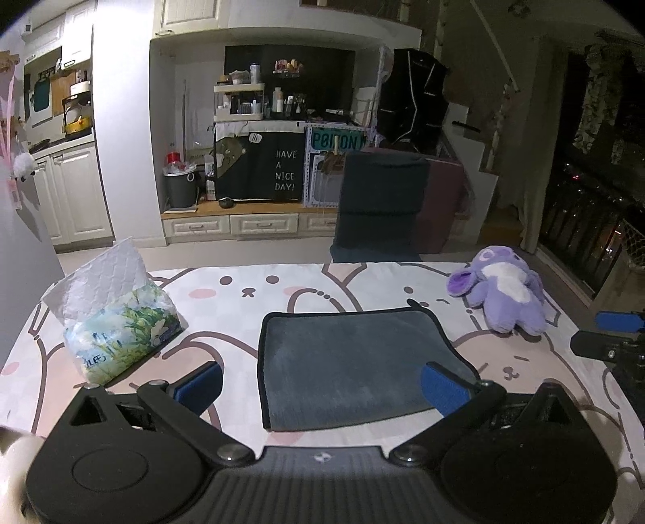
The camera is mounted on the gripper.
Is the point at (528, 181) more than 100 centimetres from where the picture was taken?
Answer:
Yes
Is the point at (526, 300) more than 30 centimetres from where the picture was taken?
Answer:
Yes
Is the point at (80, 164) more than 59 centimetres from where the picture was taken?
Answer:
Yes
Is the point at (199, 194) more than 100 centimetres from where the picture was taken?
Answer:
Yes
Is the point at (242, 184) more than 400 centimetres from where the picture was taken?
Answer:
No
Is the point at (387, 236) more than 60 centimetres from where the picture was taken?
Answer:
Yes
